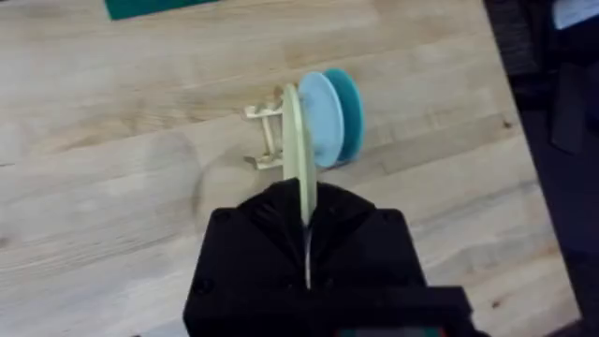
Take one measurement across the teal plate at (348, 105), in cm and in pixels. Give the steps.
Physical size ≈ 10.5 cm
Opposite edges: (339, 69), (353, 158)
Size in pixels = √((353 − 339)² + (158 − 69)²) = 90 px
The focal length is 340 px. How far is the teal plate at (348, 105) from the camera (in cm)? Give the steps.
Distance from the camera = focal length × physical size / size in pixels = 340 × 10.5 / 90 = 39.7 cm
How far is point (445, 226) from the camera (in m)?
0.519
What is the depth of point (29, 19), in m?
0.408
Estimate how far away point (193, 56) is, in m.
0.453
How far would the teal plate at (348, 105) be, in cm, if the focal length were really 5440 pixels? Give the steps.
Distance from the camera = focal length × physical size / size in pixels = 5440 × 10.5 / 90 = 634.7 cm
